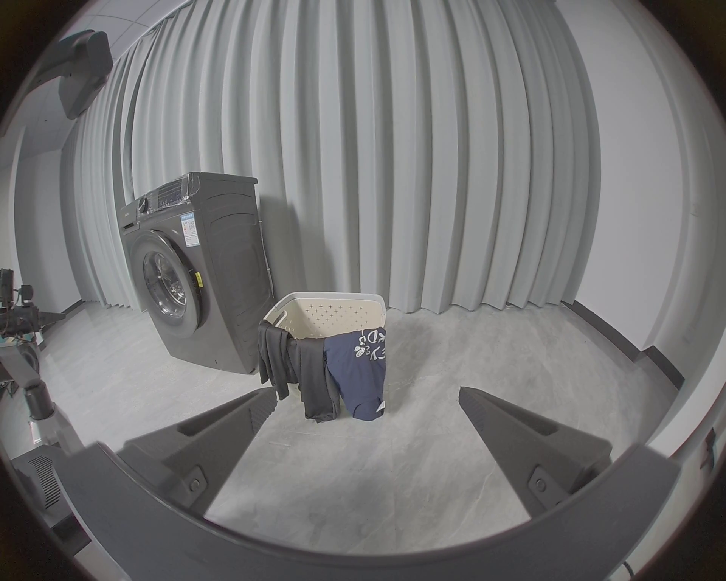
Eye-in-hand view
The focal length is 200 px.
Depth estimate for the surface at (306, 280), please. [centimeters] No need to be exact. Depth: 113cm.
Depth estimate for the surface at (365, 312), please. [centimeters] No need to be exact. Depth: 75cm.
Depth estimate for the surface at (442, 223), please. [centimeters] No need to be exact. Depth: 100cm.
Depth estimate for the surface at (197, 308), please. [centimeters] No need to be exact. Depth: 58cm.
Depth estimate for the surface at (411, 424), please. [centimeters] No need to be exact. Depth: 59cm.
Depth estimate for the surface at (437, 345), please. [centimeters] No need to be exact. Depth: 95cm.
